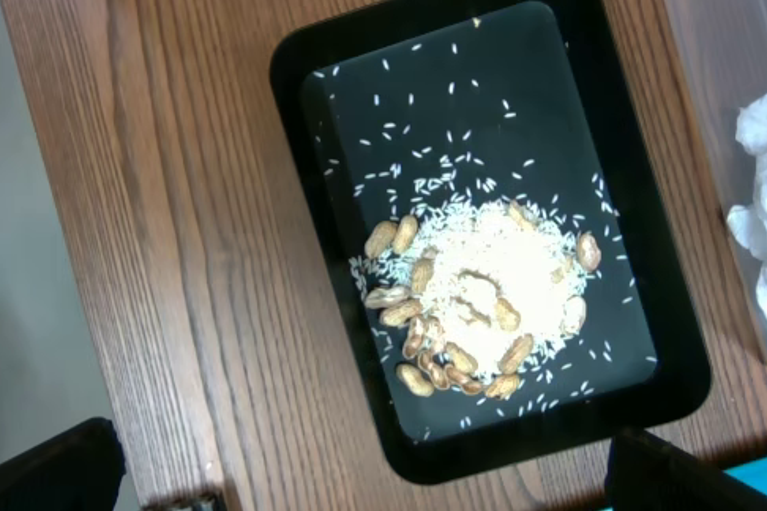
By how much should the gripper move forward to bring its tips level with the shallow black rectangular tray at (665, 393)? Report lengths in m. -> Ignoring sideways offset, the shallow black rectangular tray at (665, 393) is ahead of the fingertips along the gripper's axis by 0.175 meters.
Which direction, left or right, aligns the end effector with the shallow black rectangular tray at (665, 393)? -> With the gripper as reference, the shallow black rectangular tray at (665, 393) sits to the right.
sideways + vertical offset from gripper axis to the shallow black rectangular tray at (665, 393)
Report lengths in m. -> In the gripper frame, pointing the fingers straight at the shallow black rectangular tray at (665, 393) calls for a shift of 0.183 meters right and 0.135 meters down.
